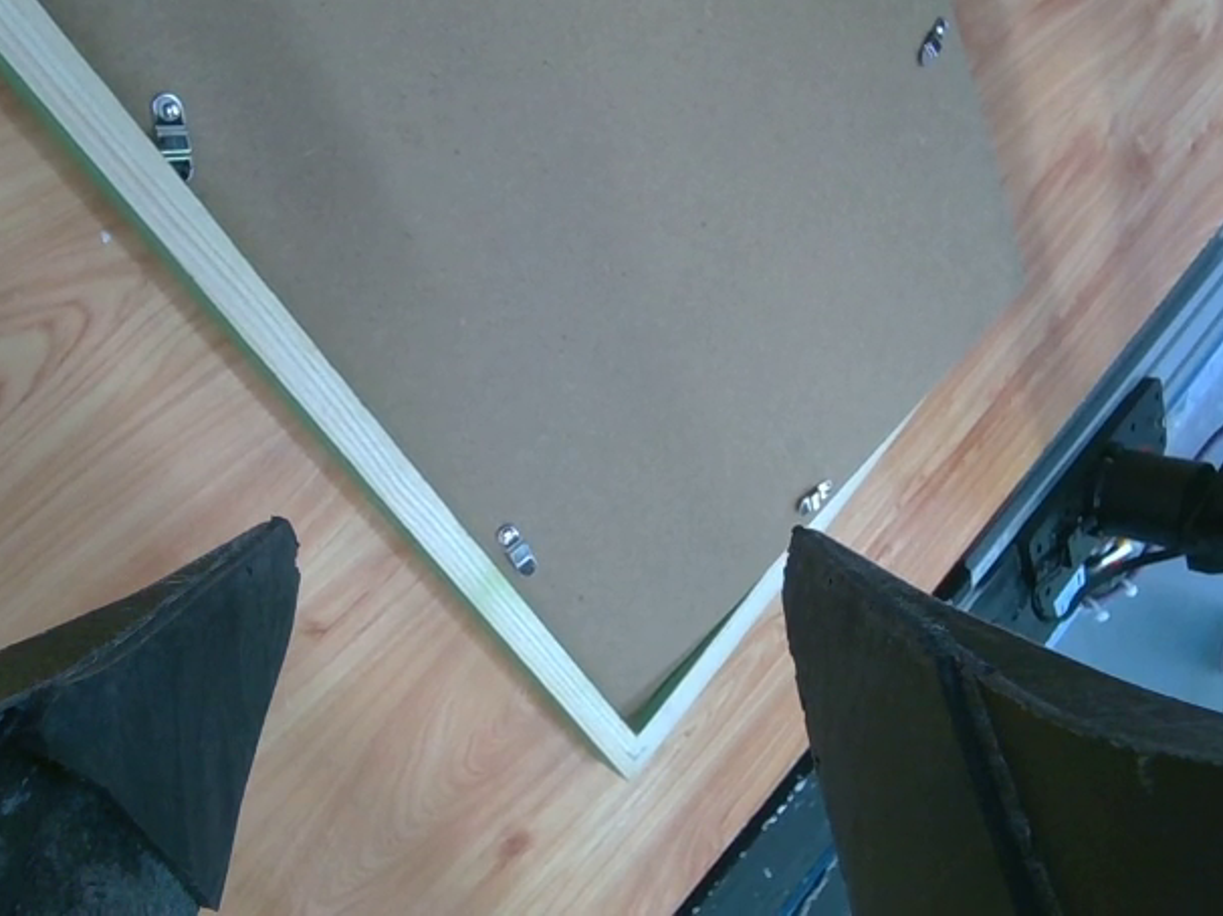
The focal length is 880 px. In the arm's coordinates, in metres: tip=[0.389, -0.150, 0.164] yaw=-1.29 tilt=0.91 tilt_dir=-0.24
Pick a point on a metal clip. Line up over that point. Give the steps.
Metal clip: at (168, 107)
Where the gripper would land: (272, 433)
Offset right in the picture ≈ -0.030 m
Offset up in the picture ≈ 0.093 m
Picture right, in the arm's axes = (cos(yaw), sin(yaw)) = (cos(-1.29), sin(-1.29)) = (0.277, -0.961)
Picture up, in the arm's axes = (-sin(yaw), cos(yaw)) = (0.961, 0.277)
Move = offset right × picture right + offset up × picture up = -0.030 × (0.277, -0.961) + 0.093 × (0.961, 0.277) = (0.081, 0.055) m
Target = tip + move = (0.389, -0.150) + (0.081, 0.055) = (0.470, -0.095) m
Length of the move = √(0.081² + 0.055²) = 0.098 m
Already lined up (within 0.02 m)? 0.098 ≥ 0.02, so no
